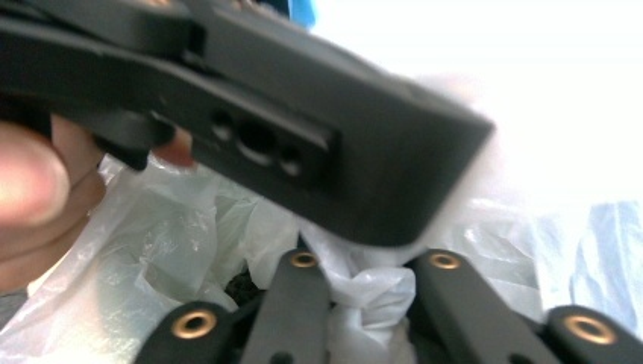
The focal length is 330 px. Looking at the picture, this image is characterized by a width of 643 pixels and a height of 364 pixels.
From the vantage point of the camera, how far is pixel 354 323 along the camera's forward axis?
0.283 feet

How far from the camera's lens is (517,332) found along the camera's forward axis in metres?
0.067

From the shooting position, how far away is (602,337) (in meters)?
0.070

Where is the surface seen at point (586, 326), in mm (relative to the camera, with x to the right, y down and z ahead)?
(59, 32, 73)

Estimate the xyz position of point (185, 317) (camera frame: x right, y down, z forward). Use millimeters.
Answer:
(-30, 30, 73)

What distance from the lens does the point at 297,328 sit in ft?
0.223

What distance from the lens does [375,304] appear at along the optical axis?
0.286 ft

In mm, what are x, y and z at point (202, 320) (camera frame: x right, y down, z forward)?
(-26, 31, 73)

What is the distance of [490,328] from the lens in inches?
2.68

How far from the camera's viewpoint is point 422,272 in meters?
0.088

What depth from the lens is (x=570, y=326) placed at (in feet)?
0.237

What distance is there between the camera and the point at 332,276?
8.6cm
